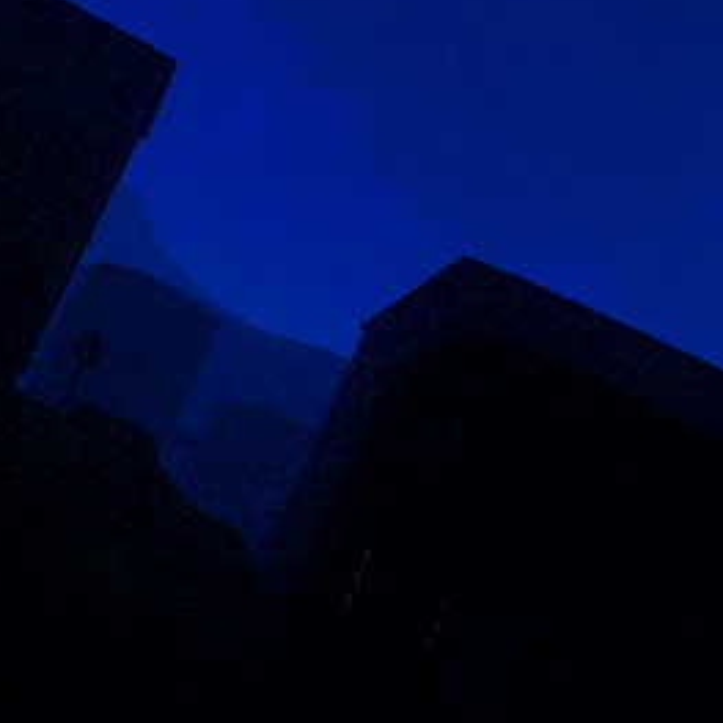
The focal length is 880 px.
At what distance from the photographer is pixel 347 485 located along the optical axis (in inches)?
863

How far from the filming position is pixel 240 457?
57409mm

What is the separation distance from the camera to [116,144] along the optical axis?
25.0 metres

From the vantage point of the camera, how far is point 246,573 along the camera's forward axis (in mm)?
24424

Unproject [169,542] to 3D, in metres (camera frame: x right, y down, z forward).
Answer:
(-5.06, 4.76, 22.48)

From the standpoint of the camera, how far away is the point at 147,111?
27905 mm

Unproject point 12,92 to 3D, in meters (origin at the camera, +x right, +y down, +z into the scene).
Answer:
(-10.07, -7.79, 23.97)

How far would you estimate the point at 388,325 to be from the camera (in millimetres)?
33076

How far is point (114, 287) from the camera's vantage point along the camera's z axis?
51428mm

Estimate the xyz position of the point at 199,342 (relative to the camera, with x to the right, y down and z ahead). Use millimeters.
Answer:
(-10294, -1170, 54305)

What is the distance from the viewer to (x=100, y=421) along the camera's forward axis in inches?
993

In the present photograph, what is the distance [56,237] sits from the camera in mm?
24345
